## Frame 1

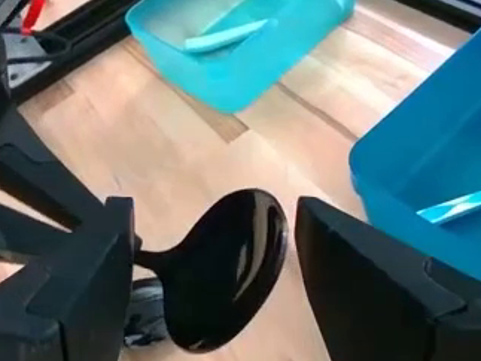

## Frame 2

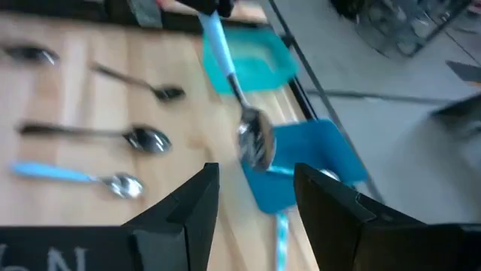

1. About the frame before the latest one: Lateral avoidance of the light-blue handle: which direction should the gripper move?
Left.
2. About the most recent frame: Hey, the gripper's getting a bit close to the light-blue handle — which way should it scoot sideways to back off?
Right.
